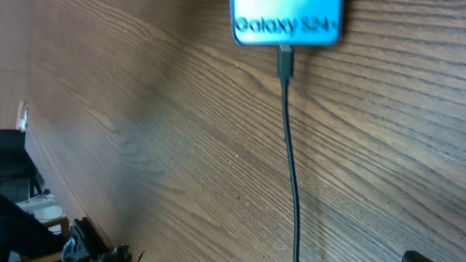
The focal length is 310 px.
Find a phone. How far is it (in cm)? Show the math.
Location: (289, 15)
Opposite edges: (231, 15), (341, 15)
Span in the image = 341 - 231 = 110 px
True span ≈ 7.4 cm
Depth = focal length · true span / span in the image = 310 · 7.4 / 110 = 20.9 cm
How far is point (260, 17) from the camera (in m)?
0.204
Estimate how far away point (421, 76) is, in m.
0.194
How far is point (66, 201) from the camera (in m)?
0.620
